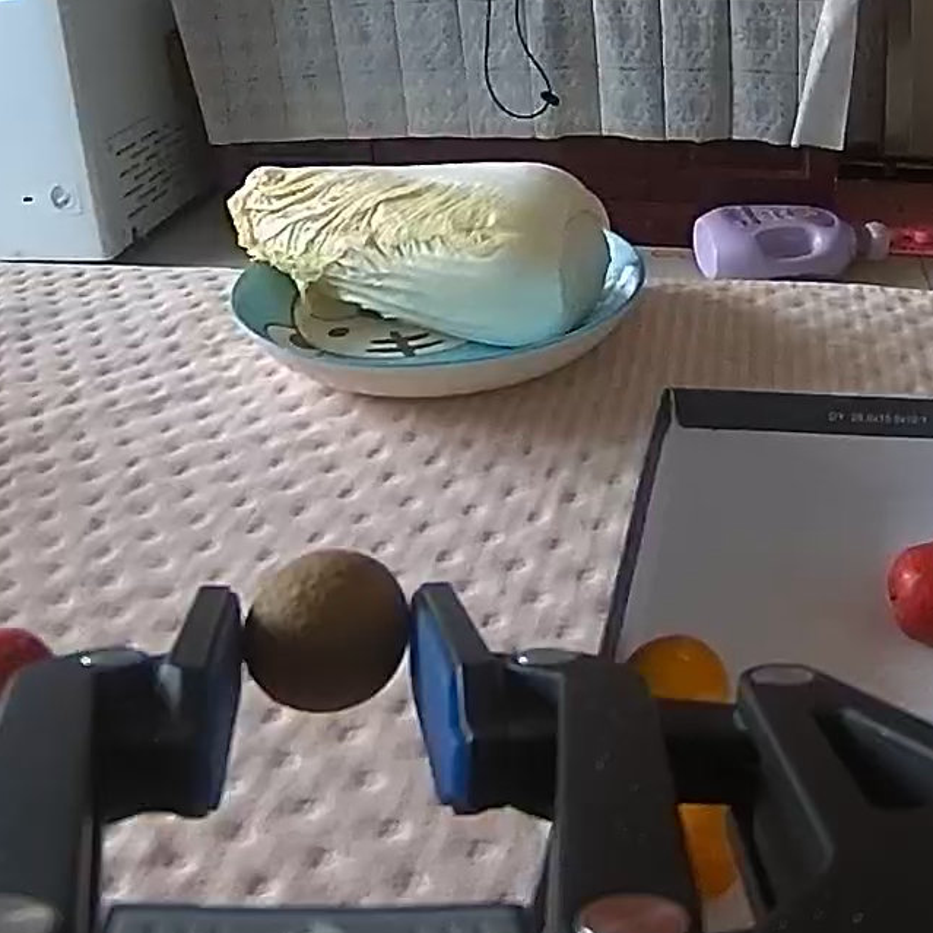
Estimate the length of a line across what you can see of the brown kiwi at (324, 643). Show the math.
Physical span ≈ 2.3 cm
Edges: (317, 713), (335, 547)
Apparent span = √((335 - 317)² + (713 - 547)²) = 167 px
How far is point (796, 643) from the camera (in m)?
0.303
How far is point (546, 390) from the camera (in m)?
0.479
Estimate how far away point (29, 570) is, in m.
0.403
